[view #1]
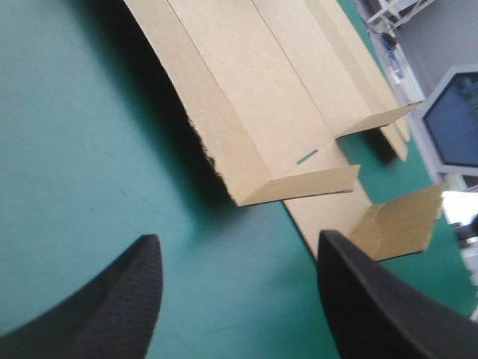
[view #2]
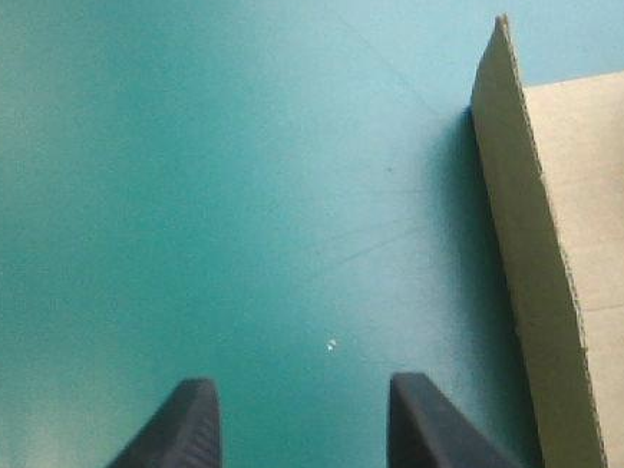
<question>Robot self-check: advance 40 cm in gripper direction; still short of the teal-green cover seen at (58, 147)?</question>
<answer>No.</answer>
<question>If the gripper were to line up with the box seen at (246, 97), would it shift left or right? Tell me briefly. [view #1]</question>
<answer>Right, that's it.</answer>
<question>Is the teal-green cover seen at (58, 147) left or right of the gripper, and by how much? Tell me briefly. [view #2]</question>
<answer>11.8 cm to the left, roughly.</answer>
